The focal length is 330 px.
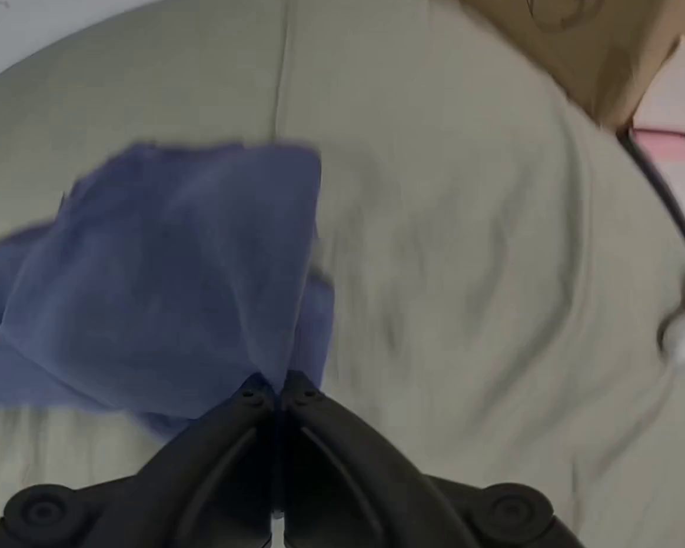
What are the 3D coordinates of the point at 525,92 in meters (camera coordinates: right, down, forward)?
(0.206, -0.182, 0.293)

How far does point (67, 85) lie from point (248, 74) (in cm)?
30.1

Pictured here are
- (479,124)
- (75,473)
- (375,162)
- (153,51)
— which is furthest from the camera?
(153,51)

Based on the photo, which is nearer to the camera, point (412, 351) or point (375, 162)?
point (412, 351)

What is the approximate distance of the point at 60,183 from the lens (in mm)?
234

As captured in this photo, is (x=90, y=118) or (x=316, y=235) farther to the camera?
(x=90, y=118)

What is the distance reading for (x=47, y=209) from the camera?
8.72 inches

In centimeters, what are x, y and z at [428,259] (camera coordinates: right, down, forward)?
(5.6, -0.9, 21.2)

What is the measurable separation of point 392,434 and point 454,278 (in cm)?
10.0

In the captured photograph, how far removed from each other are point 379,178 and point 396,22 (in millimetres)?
273

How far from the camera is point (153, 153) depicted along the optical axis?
232 mm

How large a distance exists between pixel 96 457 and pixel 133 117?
0.311m

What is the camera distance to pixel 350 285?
0.204m

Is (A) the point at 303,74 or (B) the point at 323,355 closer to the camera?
(B) the point at 323,355

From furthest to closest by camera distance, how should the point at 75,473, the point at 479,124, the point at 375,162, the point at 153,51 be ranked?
the point at 153,51 → the point at 479,124 → the point at 375,162 → the point at 75,473

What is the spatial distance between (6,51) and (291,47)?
0.755m

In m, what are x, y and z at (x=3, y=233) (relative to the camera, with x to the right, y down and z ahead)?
(-0.331, -0.031, 0.209)

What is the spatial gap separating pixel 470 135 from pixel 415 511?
0.277 meters

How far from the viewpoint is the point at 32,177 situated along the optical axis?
23.8 cm

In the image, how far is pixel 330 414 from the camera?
8.6 cm

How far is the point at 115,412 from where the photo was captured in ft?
0.530

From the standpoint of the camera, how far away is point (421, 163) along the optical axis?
0.244 meters

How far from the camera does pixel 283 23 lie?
0.341m
